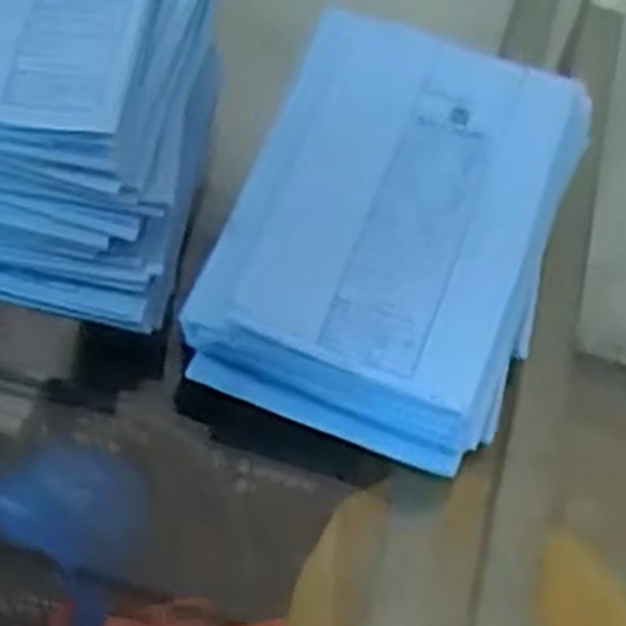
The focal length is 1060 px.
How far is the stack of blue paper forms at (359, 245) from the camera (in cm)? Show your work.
Endpoints: (468, 47), (317, 432)
True size ≈ 30.2 cm
Size in the image = √((468 - 317)² + (432 - 47)²) = 414 px
Distance from the camera = focal length · true size / size in the image = 1060 · 30.2 / 414 = 77.3 cm
